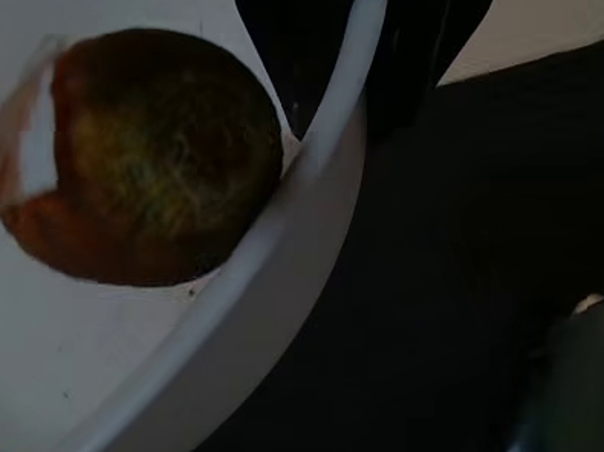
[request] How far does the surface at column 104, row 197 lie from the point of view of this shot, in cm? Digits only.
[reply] 6.6
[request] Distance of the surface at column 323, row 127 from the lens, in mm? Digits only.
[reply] 68
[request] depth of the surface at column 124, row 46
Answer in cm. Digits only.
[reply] 6.8
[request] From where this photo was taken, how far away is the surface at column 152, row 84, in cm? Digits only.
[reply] 6.6
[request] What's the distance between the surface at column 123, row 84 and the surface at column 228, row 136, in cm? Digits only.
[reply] 1.3
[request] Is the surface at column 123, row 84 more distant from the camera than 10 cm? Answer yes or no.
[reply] No
